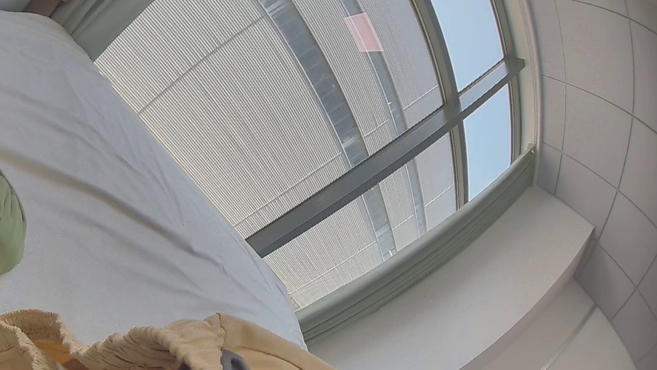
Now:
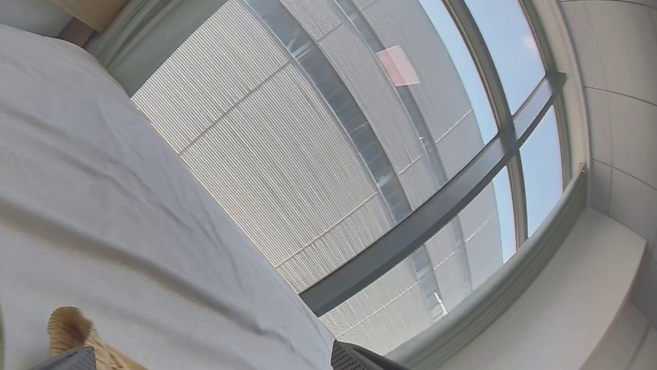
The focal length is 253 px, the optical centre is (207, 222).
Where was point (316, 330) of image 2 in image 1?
[256, 266]
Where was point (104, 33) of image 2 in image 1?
[69, 2]
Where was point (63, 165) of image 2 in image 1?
[45, 127]
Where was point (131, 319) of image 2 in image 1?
[94, 225]
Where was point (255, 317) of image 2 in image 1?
[191, 242]
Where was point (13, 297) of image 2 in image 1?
[26, 206]
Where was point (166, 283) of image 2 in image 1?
[118, 208]
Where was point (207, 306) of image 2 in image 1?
[149, 227]
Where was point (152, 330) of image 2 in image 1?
[107, 233]
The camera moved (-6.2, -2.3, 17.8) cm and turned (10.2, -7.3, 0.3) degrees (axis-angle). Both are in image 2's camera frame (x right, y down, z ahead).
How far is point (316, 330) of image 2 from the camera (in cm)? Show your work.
Match in image 1: (256, 266)
Lens distortion: too large to triangulate
Estimated depth ≈ 100.3 cm
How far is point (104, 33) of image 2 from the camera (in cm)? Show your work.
Match in image 1: (69, 2)
Lens distortion: too large to triangulate
Estimated depth ≈ 76.9 cm
